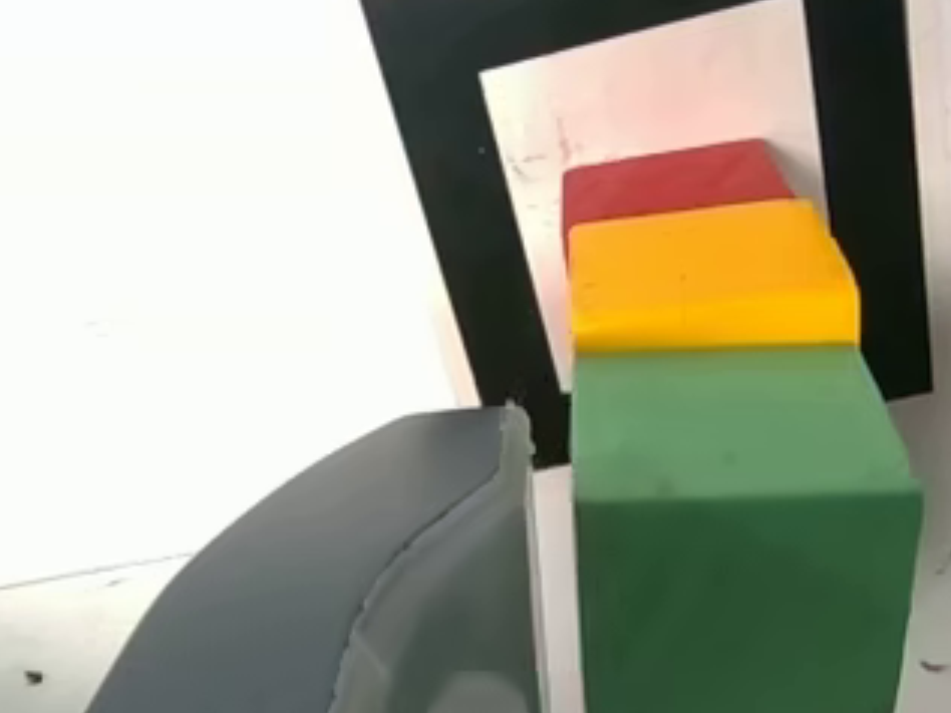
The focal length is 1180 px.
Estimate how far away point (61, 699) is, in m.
0.32
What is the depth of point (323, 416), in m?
0.27
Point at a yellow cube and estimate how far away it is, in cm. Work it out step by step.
Pixel: (720, 278)
Edges: (573, 281), (850, 271)
Span in the image = √((850 − 573)² + (281 − 271)²) = 277 px
Actual span ≈ 4.0 cm
Depth = focal length × actual span / span in the image = 1180 × 4.0 / 277 = 17.0 cm
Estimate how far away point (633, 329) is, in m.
0.16
